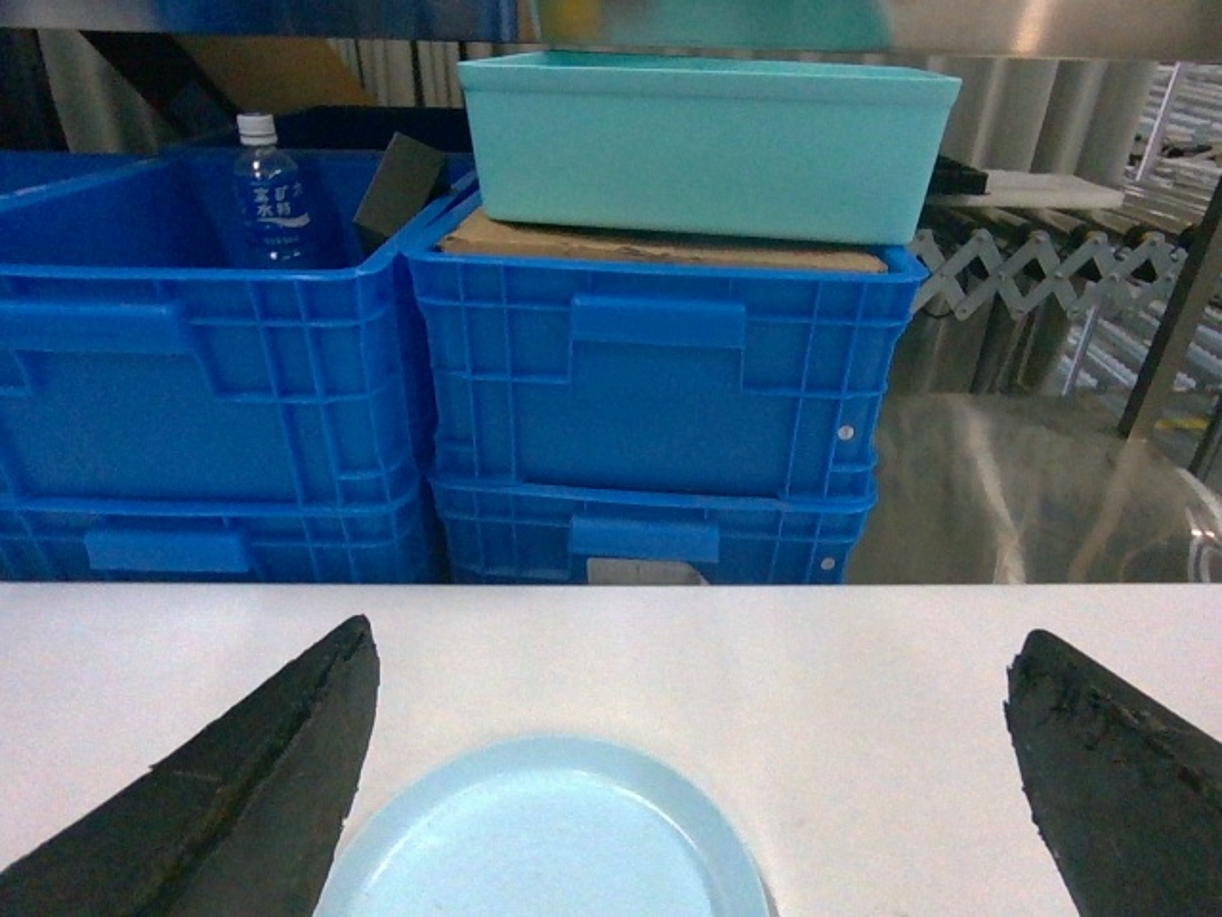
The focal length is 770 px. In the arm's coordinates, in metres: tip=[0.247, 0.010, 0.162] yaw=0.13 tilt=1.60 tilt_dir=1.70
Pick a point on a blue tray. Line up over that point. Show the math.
Blue tray: at (545, 841)
Going straight down, the gripper lands: below the image
Error right in the image ~ -0.044 m
Error up in the image ~ 0.151 m
Image right, in the arm's axes = (cos(yaw), sin(yaw)) = (cos(0.13), sin(0.13)) = (0.992, 0.130)
Image up, in the arm's axes = (-sin(yaw), cos(yaw)) = (-0.130, 0.992)
Move = error right * image right + error up * image up = -0.044 * (0.992, 0.130) + 0.151 * (-0.130, 0.992) = (-0.063, 0.144) m
Target = tip + move = (0.247, 0.010) + (-0.063, 0.144) = (0.184, 0.154) m
Distance to move = sqrt((-0.063)**2 + 0.144**2) = 0.157 m
Lined up to begin with (within 0.02 m)? 0.157 >= 0.02, so no
